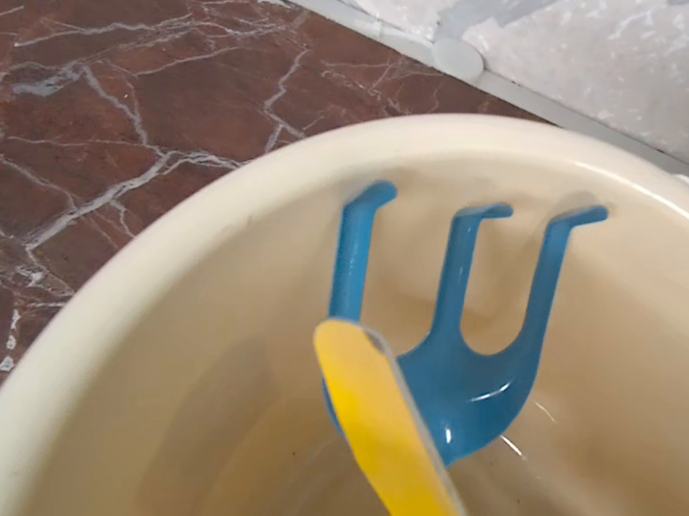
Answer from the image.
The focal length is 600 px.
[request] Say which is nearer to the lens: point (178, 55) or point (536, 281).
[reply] Point (536, 281)
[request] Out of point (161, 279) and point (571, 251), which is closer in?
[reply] Point (161, 279)
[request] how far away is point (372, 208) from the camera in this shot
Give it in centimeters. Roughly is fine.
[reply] 16 centimeters
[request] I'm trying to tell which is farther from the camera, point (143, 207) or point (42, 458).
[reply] Point (143, 207)
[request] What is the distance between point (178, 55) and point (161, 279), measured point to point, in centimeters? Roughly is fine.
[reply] 29 centimeters
